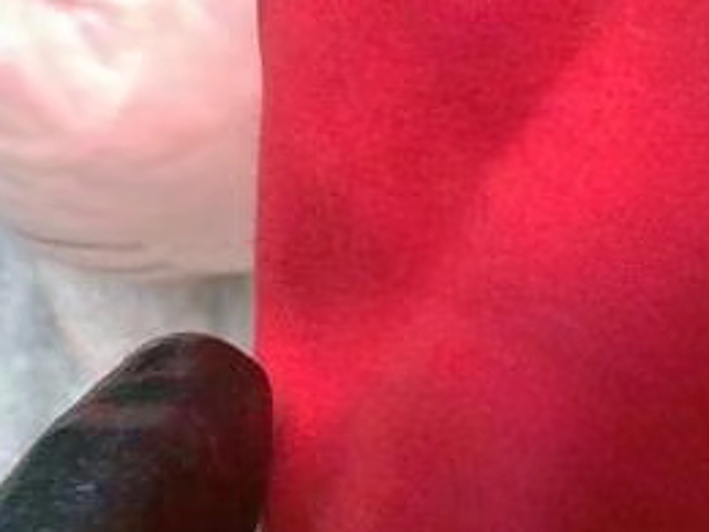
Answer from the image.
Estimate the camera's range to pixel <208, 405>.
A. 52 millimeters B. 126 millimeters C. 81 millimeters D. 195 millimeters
C.
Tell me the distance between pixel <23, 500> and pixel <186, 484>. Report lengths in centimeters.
1.0 centimeters
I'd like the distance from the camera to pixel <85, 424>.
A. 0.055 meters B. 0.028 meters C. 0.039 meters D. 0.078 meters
D.
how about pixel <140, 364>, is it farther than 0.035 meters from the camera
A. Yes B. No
A.
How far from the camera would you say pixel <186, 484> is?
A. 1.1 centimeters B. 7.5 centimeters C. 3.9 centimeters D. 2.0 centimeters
B.
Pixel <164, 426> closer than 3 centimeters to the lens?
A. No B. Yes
A.
